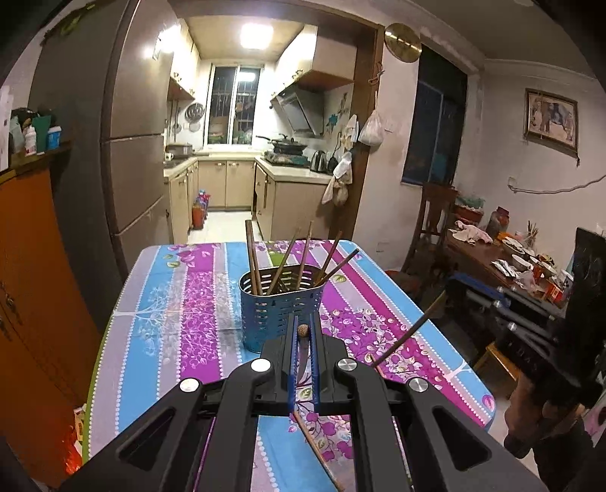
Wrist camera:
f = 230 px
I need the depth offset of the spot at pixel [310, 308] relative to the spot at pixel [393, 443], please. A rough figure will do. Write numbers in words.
Thirty-five centimetres.
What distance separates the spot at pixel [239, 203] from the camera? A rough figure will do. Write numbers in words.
Three hundred eighteen centimetres.
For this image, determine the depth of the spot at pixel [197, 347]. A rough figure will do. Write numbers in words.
Thirty-nine centimetres.
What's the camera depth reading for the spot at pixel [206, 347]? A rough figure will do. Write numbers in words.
Thirty-nine centimetres.
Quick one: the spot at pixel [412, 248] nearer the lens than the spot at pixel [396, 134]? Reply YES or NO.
NO.
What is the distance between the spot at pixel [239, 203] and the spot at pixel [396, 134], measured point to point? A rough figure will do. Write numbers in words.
Two hundred thirty-five centimetres.
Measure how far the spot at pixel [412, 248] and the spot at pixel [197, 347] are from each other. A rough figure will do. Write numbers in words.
Two hundred four centimetres.
